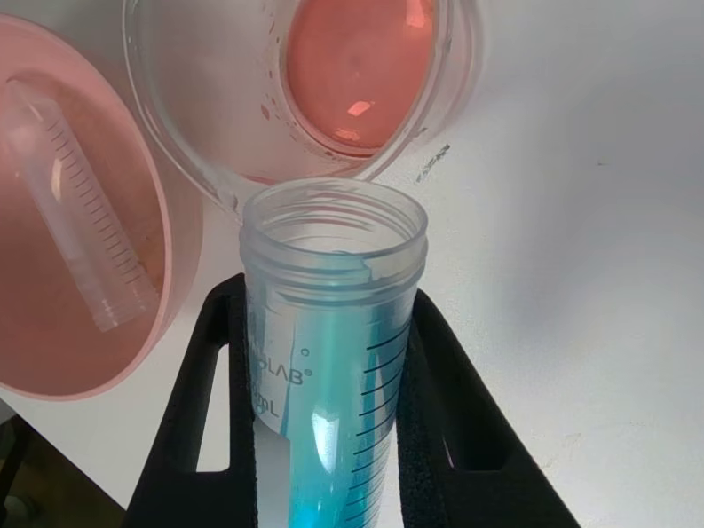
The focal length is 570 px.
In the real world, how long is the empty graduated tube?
0.117 m or so.
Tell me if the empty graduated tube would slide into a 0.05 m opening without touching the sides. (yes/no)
yes
